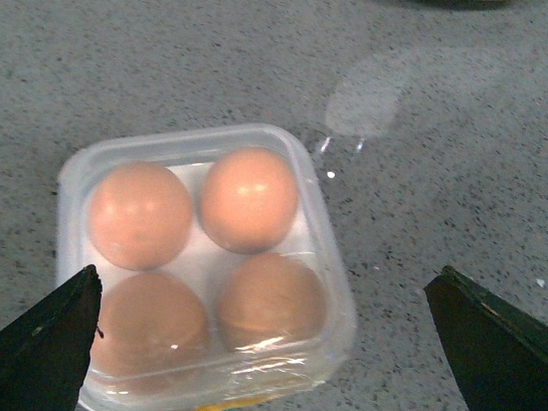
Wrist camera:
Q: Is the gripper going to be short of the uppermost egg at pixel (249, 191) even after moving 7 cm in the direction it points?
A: Nope.
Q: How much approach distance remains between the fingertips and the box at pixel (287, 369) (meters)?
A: 0.012 m.
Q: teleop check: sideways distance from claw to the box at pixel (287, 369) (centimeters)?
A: 1.1 cm to the right.
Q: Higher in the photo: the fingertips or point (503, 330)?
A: The fingertips.
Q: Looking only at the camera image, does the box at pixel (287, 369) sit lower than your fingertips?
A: Yep.
